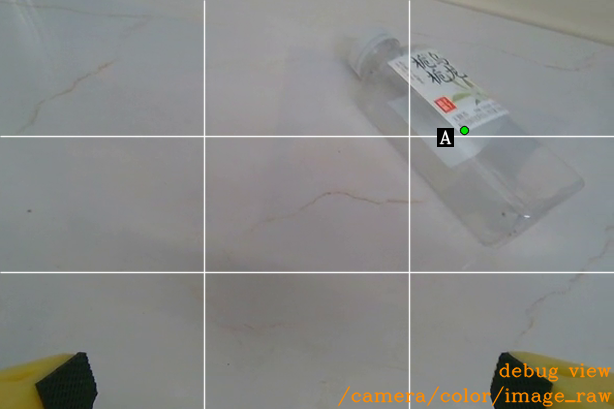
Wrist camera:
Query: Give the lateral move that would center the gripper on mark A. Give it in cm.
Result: Right by 11.8 centimetres
